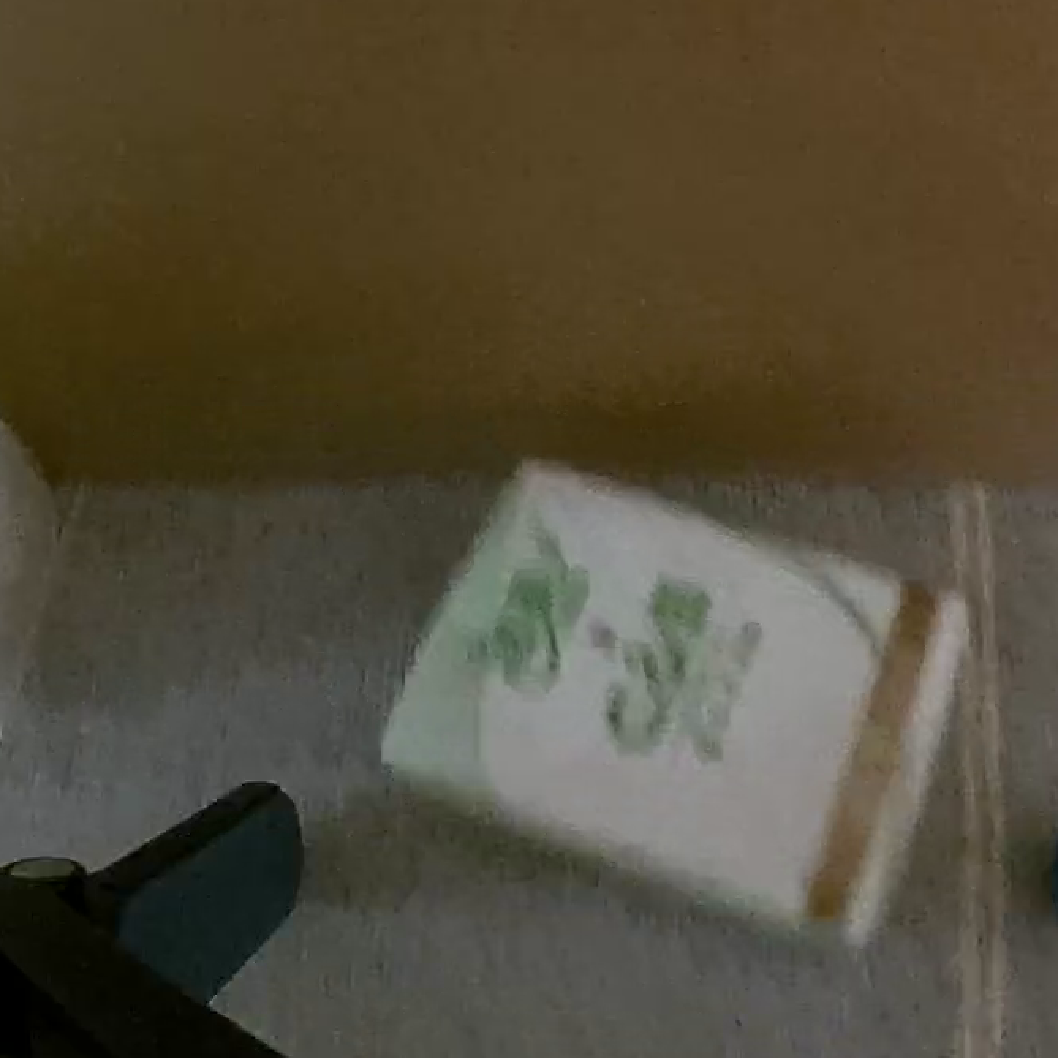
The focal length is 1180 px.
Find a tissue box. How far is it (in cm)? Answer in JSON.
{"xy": [718, 712], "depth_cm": 13.7}
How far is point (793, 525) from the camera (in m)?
0.173
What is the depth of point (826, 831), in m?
0.130
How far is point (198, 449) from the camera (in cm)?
16.5
